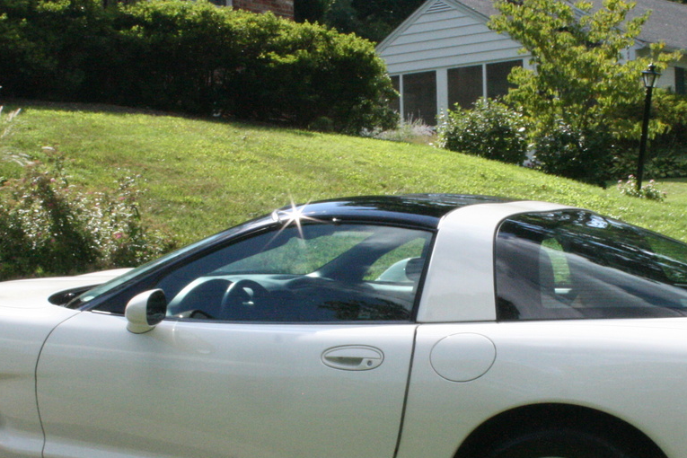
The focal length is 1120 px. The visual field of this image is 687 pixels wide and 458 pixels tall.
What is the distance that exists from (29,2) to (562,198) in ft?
24.4

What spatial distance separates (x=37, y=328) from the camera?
13.6ft

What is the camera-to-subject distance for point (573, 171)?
784 inches

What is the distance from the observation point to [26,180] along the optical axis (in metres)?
9.32

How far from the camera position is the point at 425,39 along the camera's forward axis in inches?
1211

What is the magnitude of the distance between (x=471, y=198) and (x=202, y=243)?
999mm

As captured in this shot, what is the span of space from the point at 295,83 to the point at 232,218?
6.18 m

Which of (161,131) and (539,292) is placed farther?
(161,131)

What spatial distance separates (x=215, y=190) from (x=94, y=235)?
2614 millimetres

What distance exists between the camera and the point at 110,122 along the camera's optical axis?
536 inches

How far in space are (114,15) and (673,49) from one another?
57.7ft

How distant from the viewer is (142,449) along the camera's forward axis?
385 centimetres

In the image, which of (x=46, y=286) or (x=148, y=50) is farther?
(x=148, y=50)

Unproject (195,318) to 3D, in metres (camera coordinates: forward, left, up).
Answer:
(3.91, 0.51, -0.31)

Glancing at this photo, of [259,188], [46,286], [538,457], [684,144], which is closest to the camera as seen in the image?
[538,457]

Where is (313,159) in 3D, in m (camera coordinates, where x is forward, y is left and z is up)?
(13.74, 0.35, 0.83)

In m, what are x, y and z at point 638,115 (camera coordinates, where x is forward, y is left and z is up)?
(24.68, -6.51, 2.49)

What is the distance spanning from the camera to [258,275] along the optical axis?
4063 millimetres

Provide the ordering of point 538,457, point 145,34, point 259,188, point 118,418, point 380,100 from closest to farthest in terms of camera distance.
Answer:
point 538,457
point 118,418
point 259,188
point 145,34
point 380,100

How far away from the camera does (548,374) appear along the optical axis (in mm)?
3203

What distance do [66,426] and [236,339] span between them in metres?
0.75

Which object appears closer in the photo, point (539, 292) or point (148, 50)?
point (539, 292)

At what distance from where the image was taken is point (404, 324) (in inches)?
139
